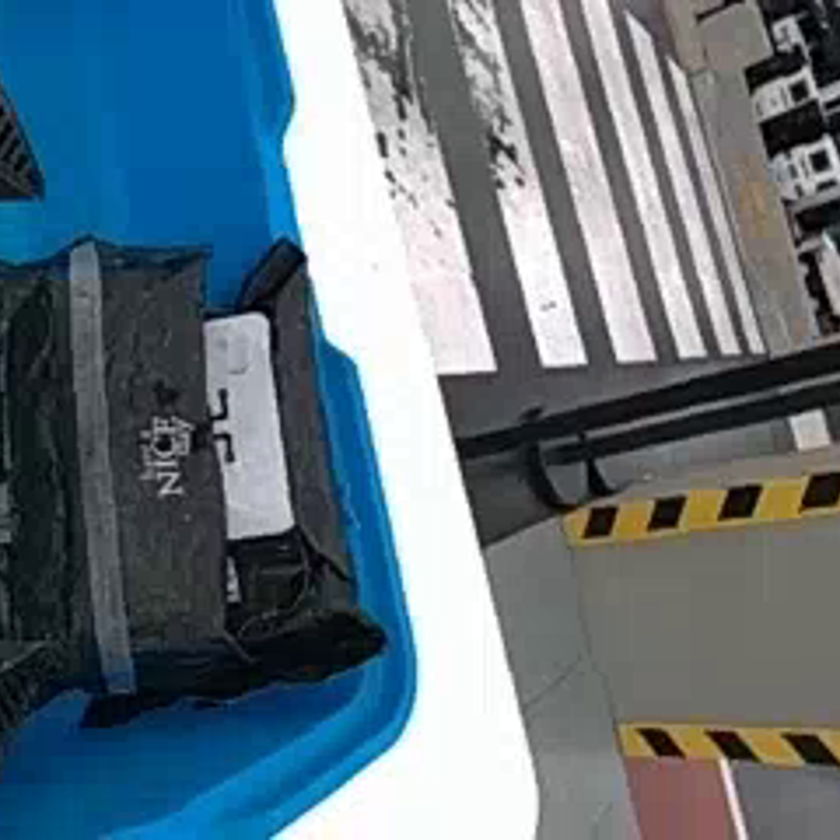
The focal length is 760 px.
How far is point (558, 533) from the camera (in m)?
2.260
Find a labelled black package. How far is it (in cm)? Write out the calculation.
Location: (61, 495)
Opposite edges: (38, 260), (68, 668)
Size in pixels = √((68 - 38)² + (668 - 260)²) = 409 px
Real size ≈ 10.4 cm
Distance from the camera = focal length · real size / size in pixels = 760 · 10.4 / 409 = 19.3 cm
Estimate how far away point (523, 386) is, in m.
2.326
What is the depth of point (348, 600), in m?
0.218
